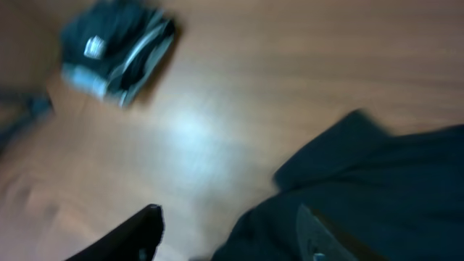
1. Compute the lateral displacement of the dark fabric @ (x=379, y=180) from the center of the fingertips.
Options: 217 mm right | 217 mm left
217 mm right
2. please estimate depth for the dark fabric @ (x=379, y=180)
Options: 477 mm | 340 mm
340 mm
